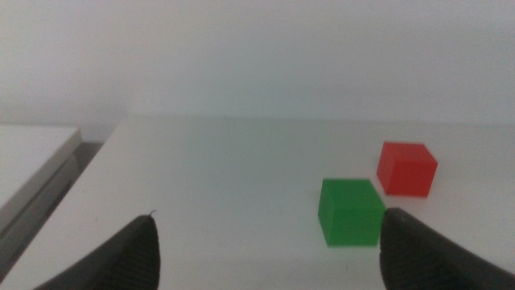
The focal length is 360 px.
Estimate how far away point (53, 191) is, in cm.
50.1
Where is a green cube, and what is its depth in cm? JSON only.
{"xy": [349, 211], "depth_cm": 34.3}
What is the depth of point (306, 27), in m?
0.576
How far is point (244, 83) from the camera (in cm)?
61.8
